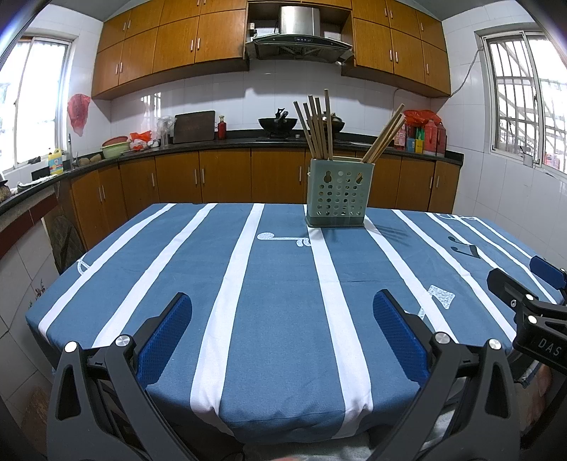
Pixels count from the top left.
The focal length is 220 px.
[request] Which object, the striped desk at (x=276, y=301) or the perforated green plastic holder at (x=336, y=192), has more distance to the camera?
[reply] the perforated green plastic holder
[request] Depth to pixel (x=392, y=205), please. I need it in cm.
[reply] ~168.6 cm
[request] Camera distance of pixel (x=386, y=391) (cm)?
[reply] ~14.0 cm
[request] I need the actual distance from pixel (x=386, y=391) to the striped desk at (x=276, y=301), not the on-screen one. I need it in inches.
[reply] ~6.5 in
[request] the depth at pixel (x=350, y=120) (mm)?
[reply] ~1901 mm
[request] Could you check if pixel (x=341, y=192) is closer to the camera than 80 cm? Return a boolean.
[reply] true
